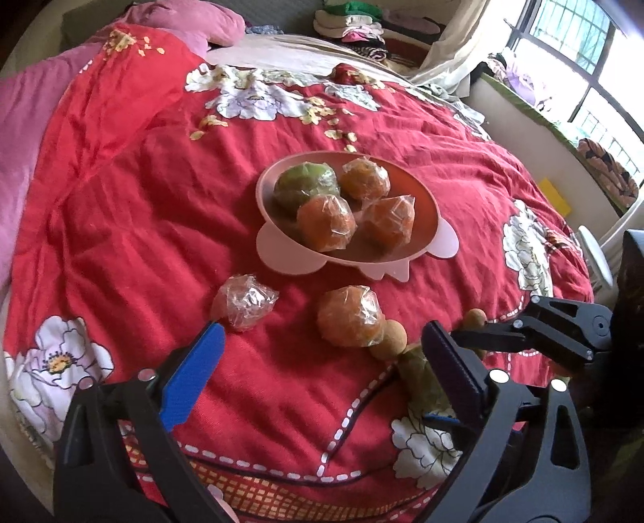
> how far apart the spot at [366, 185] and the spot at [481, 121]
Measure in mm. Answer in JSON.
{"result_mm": 1579}
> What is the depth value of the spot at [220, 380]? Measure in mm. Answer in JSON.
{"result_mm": 108}
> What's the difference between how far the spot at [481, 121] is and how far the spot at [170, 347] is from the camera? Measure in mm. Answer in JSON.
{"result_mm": 1047}
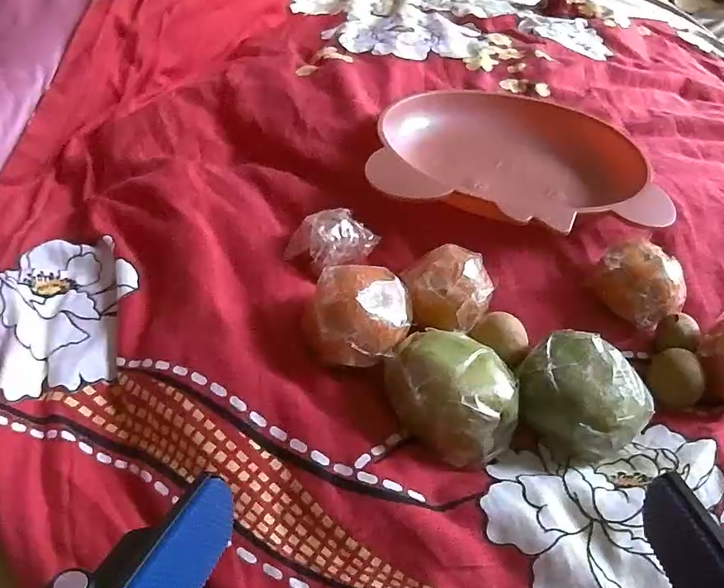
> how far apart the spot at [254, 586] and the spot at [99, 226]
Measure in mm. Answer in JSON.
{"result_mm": 191}
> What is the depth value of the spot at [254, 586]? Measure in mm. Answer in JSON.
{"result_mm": 143}
